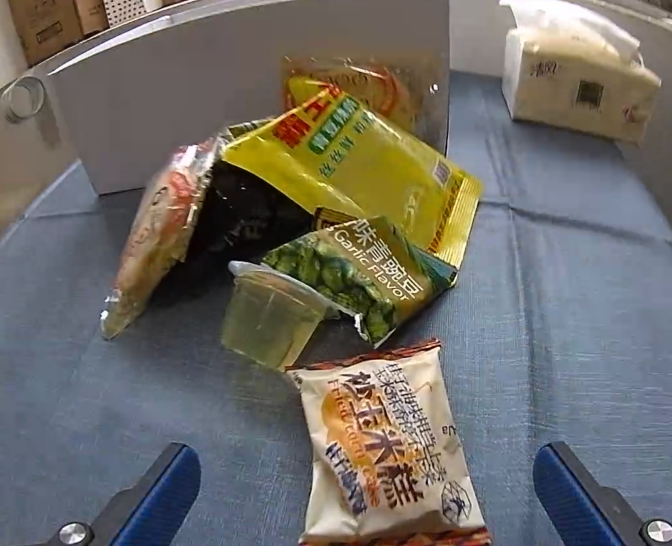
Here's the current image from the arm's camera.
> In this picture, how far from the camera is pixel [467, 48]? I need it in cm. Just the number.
40.6
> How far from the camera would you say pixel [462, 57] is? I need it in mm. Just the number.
415
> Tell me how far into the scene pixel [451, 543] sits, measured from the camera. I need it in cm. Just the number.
9.9
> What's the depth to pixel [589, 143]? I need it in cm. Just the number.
29.0
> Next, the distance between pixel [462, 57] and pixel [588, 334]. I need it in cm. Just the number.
39.1
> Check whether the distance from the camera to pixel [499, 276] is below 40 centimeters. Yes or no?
Yes.
